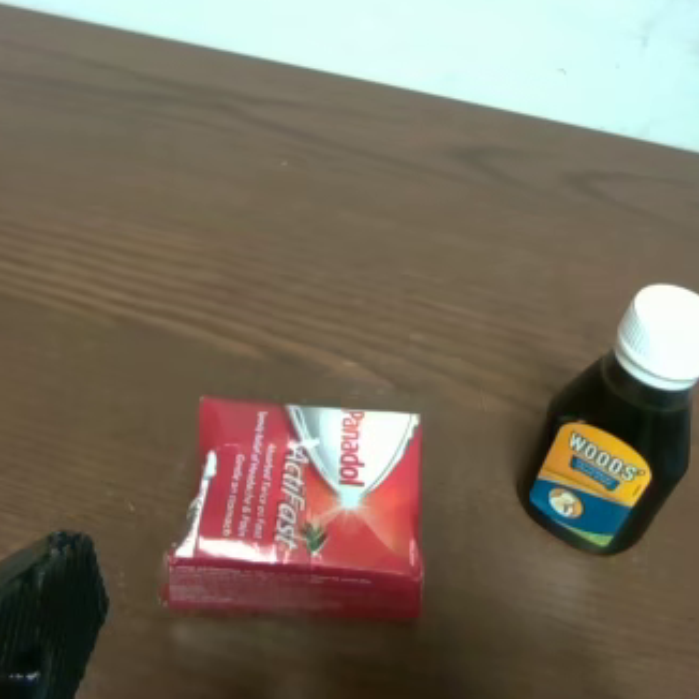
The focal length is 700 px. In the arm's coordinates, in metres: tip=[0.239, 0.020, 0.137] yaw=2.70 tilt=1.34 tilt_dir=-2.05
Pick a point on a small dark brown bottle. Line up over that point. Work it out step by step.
Small dark brown bottle: at (607, 468)
Going straight down, the gripper lands: below the picture
Offset right in the picture ~ 0.087 m
Offset up in the picture ~ 0.105 m
Picture right, in the arm's axes = (cos(yaw), sin(yaw)) = (cos(2.70), sin(2.70)) = (-0.904, 0.427)
Picture up, in the arm's axes = (-sin(yaw), cos(yaw)) = (-0.427, -0.904)
Move = offset right * picture right + offset up * picture up = 0.087 * (-0.904, 0.427) + 0.105 * (-0.427, -0.904) = (-0.123, -0.058) m
Target = tip + move = (0.239, 0.020) + (-0.123, -0.058) = (0.116, -0.038) m
Distance to move = sqrt((-0.123)**2 + (-0.058)**2) = 0.136 m
Lined up already (within 0.02 m)? 0.136 >= 0.02, so no
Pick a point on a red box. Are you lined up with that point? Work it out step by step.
Red box: at (303, 519)
Going straight down, the gripper lands: below the picture
Offset right in the picture ~ -0.016 m
Offset up in the picture ~ 0.086 m
Picture right, in the arm's axes = (cos(yaw), sin(yaw)) = (cos(2.70), sin(2.70)) = (-0.904, 0.427)
Picture up, in the arm's axes = (-sin(yaw), cos(yaw)) = (-0.427, -0.904)
Move = offset right * picture right + offset up * picture up = -0.016 * (-0.904, 0.427) + 0.086 * (-0.427, -0.904) = (-0.022, -0.085) m
Target = tip + move = (0.239, 0.020) + (-0.022, -0.085) = (0.217, -0.065) m
Distance to move = sqrt((-0.022)**2 + (-0.085)**2) = 0.088 m
Lined up (within 0.02 m)? 0.088 >= 0.02, so no
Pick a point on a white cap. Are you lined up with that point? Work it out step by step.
White cap: at (670, 341)
Going straight down, the gripper lands: below the picture
Offset right in the picture ~ 0.088 m
Offset up in the picture ~ 0.110 m
Picture right, in the arm's axes = (cos(yaw), sin(yaw)) = (cos(2.70), sin(2.70)) = (-0.904, 0.427)
Picture up, in the arm's axes = (-sin(yaw), cos(yaw)) = (-0.427, -0.904)
Move = offset right * picture right + offset up * picture up = 0.088 * (-0.904, 0.427) + 0.110 * (-0.427, -0.904) = (-0.127, -0.062) m
Target = tip + move = (0.239, 0.020) + (-0.127, -0.062) = (0.112, -0.042) m
Distance to move = sqrt((-0.127)**2 + (-0.062)**2) = 0.141 m
Lined up (within 0.02 m)? 0.141 >= 0.02, so no
